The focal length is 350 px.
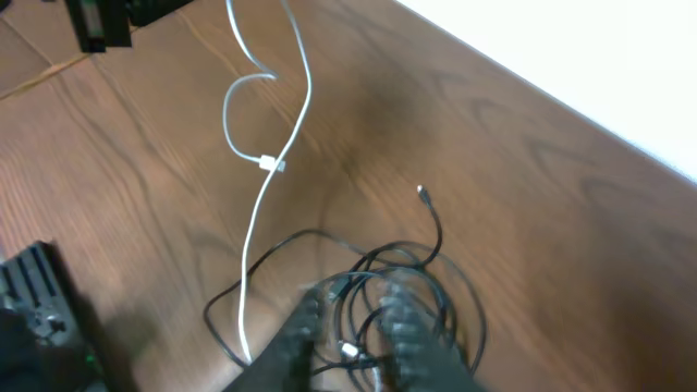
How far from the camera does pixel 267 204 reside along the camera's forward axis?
0.519m

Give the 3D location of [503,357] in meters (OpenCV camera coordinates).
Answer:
(0.182, 0.188, 0.403)

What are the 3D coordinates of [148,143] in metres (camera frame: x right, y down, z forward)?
(-0.330, -0.086, 0.590)

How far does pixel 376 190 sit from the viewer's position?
515mm

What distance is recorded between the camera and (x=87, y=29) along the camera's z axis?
187 millimetres

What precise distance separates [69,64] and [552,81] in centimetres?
88.7

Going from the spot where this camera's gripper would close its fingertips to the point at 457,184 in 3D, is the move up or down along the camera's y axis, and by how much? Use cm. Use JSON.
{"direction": "up", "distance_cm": 4.9}

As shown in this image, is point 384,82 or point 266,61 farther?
point 266,61

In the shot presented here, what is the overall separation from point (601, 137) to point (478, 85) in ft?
0.652

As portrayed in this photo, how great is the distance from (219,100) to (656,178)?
68.3cm

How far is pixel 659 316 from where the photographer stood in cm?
40.9

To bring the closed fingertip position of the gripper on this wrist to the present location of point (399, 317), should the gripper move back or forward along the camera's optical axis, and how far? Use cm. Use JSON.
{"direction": "back", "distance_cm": 1.7}

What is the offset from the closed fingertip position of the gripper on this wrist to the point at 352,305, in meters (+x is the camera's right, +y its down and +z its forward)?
(0.009, 0.105, 0.349)

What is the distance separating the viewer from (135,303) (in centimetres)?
46.8

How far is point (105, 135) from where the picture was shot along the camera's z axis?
60.5 centimetres

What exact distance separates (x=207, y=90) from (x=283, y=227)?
313 millimetres

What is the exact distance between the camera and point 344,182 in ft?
1.722

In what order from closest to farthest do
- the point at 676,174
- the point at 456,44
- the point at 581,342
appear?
the point at 581,342
the point at 676,174
the point at 456,44

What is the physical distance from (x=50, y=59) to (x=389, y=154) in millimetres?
675

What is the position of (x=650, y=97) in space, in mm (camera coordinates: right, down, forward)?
(399, -127, 457)

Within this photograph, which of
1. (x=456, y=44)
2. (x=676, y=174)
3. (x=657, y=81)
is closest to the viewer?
(x=657, y=81)

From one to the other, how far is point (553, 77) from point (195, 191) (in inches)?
22.91

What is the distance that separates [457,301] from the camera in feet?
1.429

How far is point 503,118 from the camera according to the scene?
1.818 feet

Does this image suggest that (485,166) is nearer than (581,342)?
No

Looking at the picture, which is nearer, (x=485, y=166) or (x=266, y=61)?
(x=485, y=166)

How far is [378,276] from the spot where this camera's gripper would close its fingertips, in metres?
0.371
